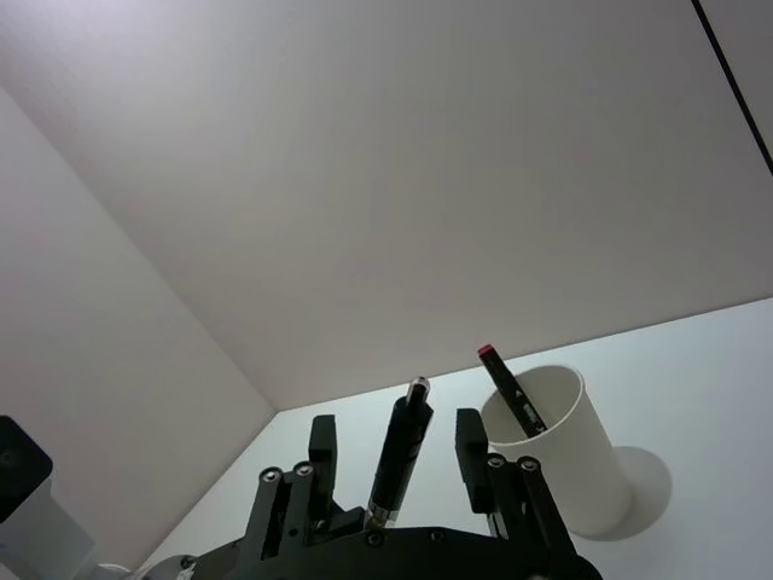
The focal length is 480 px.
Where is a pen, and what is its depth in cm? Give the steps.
Pixel: (399, 452)
Endpoints: (382, 448), (417, 458)
Apparent size = sqrt((417 - 382)^2 + (458 - 448)^2) = 36 px
Physical size ≈ 1.2 cm
Depth = focal length * physical size / apparent size = 480 * 1.2 / 36 = 16.0 cm
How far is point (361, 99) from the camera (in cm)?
54.7
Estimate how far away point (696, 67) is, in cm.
38.9
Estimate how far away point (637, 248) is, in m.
0.494
